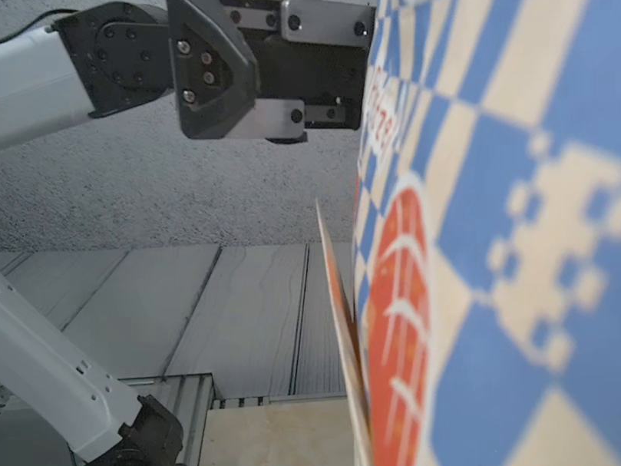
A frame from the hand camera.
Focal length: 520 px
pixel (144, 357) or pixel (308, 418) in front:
pixel (308, 418)
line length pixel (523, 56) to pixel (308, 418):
70.9 centimeters
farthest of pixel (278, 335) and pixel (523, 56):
pixel (278, 335)
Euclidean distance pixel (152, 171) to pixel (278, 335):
28.1 centimeters
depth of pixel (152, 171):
74.8 centimeters
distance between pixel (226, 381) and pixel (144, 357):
12.8 centimeters
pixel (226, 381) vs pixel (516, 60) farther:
pixel (226, 381)
